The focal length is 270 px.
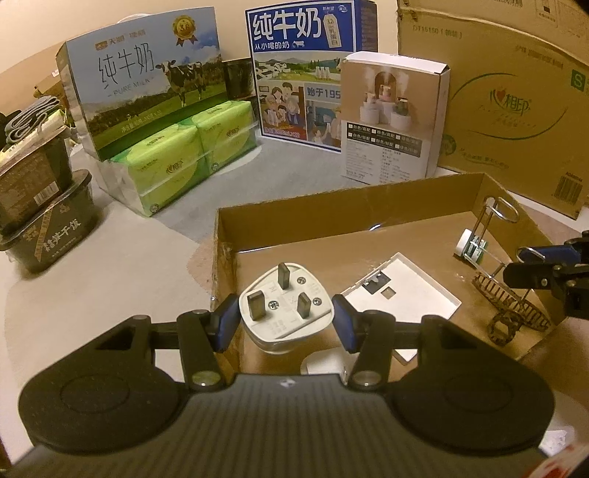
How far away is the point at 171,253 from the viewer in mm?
316

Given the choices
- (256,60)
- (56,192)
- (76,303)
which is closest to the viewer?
(76,303)

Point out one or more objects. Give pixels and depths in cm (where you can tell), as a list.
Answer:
- large corrugated shipping carton (515, 110)
- white three-pin plug (287, 313): 14.0 cm
- white-sided humidifier box (390, 118): 31.0 cm

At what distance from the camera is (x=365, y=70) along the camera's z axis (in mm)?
289

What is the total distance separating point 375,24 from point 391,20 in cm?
5.7

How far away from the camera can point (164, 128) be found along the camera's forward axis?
1.311ft

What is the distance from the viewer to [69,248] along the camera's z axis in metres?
0.335

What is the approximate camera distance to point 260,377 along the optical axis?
0.201 ft

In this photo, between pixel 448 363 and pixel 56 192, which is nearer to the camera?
pixel 448 363

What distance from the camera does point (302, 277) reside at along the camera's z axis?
0.158m

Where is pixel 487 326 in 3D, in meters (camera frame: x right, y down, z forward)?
(0.192, 0.090, 0.201)

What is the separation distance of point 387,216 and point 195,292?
23.0 cm

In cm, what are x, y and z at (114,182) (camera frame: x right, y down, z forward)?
(-28.3, -8.3, 37.8)

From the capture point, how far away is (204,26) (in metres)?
0.364

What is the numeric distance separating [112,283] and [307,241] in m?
0.244

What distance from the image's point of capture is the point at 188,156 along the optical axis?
1.280 ft

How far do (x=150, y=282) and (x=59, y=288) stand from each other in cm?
16.4

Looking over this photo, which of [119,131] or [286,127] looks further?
[286,127]
